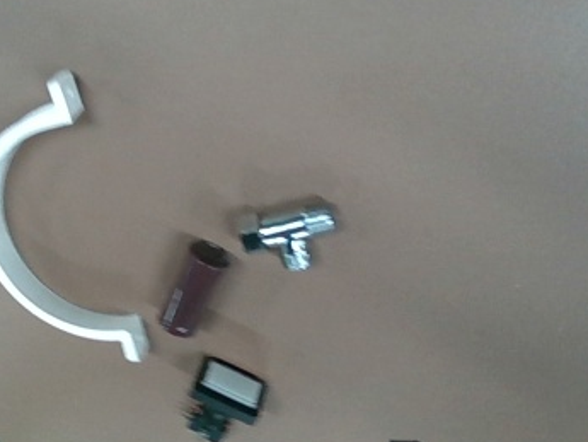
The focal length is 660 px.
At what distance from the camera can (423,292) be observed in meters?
0.441

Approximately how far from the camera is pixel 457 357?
45.7 centimetres

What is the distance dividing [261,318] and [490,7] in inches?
9.50

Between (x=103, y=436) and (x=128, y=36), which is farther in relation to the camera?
(x=103, y=436)

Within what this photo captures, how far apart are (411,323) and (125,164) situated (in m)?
0.217

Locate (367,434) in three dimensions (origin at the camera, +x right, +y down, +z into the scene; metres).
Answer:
(0.053, 0.156, 0.488)

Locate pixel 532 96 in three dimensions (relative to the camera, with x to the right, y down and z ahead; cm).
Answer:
(13.5, -7.1, 38.8)

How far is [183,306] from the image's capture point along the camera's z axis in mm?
433

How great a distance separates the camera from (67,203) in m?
0.439

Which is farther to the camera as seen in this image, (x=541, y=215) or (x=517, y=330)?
(x=517, y=330)

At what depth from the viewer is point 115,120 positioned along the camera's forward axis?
0.414 meters

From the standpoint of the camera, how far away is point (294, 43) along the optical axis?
15.27 inches

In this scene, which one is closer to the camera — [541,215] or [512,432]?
[541,215]

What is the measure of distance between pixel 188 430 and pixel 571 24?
0.378 metres

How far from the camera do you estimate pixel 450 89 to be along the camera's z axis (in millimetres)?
391

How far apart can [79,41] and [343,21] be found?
0.527ft

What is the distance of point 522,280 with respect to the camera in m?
0.431

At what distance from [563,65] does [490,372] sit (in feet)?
0.674

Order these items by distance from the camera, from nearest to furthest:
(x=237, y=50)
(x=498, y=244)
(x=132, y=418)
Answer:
(x=237, y=50), (x=498, y=244), (x=132, y=418)

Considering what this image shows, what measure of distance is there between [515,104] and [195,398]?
28.0 cm

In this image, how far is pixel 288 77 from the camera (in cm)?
39.5

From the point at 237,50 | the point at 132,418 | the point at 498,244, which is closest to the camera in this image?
the point at 237,50

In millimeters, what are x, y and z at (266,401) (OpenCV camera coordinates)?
(-21, 133, 485)
